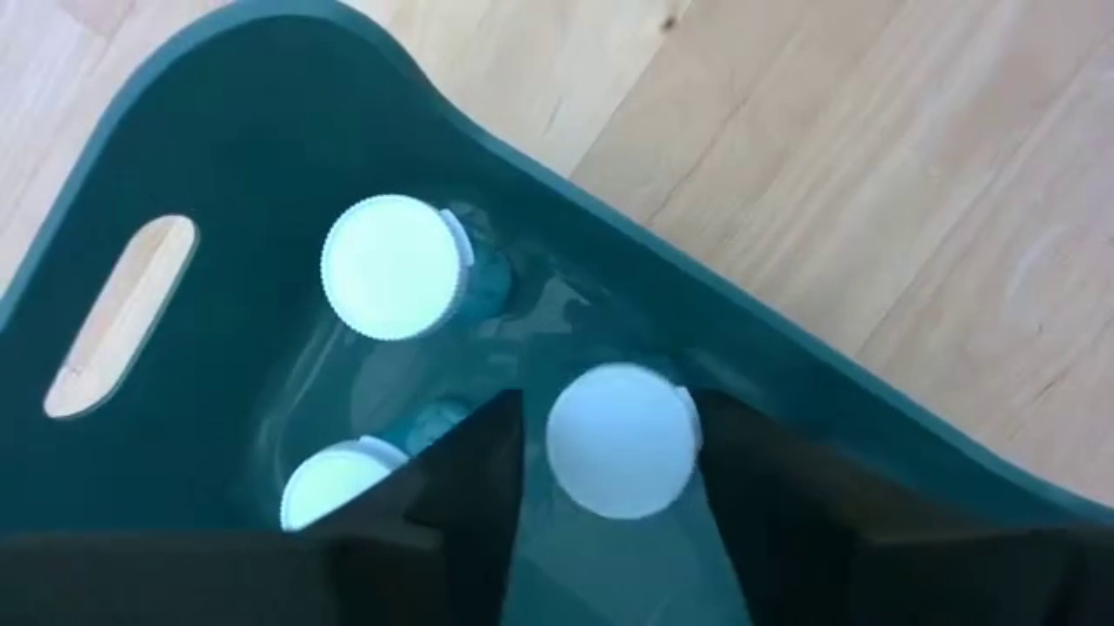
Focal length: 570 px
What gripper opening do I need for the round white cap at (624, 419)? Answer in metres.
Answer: 0.025 metres
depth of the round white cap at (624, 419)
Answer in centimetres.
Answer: 9.4 centimetres
